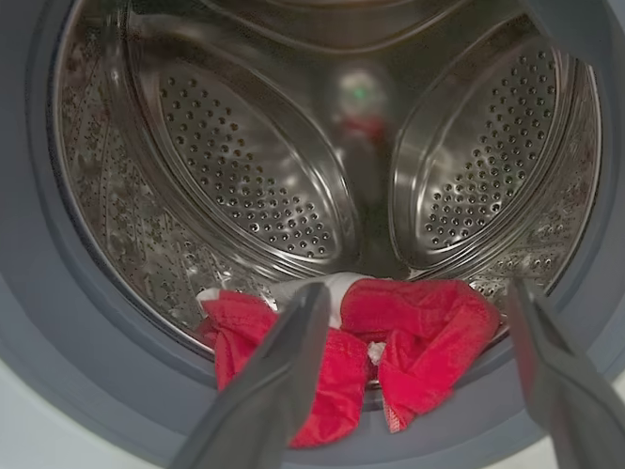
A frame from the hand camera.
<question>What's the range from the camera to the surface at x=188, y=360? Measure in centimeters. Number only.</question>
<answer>31.6</answer>
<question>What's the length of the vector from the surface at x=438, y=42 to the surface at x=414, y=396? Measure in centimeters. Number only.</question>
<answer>36.0</answer>
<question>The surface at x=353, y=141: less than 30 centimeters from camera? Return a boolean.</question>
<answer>False</answer>
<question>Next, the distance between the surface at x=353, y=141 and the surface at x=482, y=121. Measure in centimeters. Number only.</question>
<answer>15.1</answer>
